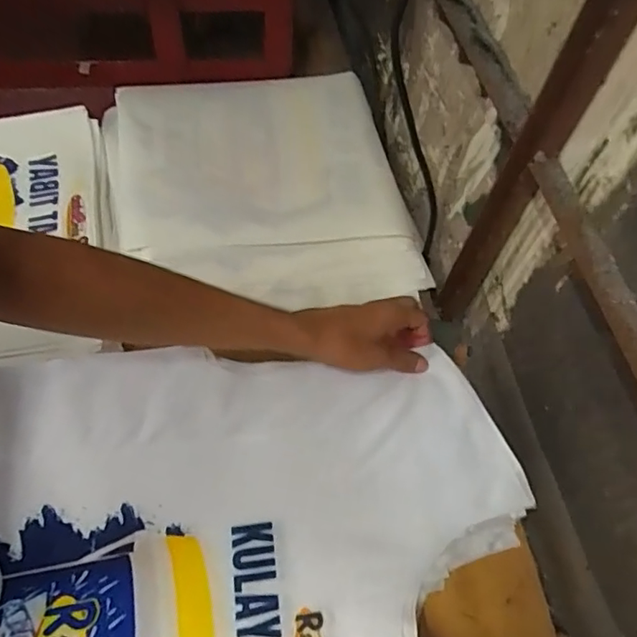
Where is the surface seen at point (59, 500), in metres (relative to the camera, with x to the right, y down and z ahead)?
(-0.216, 0.151, 0.451)

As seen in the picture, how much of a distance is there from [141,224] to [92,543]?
1.195ft

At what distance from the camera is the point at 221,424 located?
48.4 cm

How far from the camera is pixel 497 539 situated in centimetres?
51.8

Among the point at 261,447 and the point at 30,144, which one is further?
the point at 30,144

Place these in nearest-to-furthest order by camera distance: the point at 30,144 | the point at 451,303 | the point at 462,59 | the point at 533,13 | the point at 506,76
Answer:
1. the point at 533,13
2. the point at 506,76
3. the point at 462,59
4. the point at 451,303
5. the point at 30,144

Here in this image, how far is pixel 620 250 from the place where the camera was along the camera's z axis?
0.374 meters

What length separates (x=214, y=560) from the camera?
0.439m

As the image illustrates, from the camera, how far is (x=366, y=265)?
66.5 cm

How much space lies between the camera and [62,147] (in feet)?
2.329

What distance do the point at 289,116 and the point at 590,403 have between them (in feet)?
1.768

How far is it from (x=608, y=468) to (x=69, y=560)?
16.88 inches

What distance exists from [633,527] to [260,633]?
291 millimetres

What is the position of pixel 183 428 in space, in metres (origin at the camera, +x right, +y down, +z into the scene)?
(-0.120, 0.098, 0.481)

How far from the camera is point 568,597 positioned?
0.488 metres

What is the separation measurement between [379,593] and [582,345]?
25.2 centimetres

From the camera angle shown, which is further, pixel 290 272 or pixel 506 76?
pixel 290 272

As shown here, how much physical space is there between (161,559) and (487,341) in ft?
1.295

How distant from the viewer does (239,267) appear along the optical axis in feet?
2.135

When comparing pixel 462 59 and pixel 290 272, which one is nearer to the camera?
pixel 462 59

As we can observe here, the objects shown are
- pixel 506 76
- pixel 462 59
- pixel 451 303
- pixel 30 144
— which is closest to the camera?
pixel 506 76

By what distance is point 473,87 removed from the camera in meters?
0.560

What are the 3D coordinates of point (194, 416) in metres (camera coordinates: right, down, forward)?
(-0.111, 0.088, 0.485)
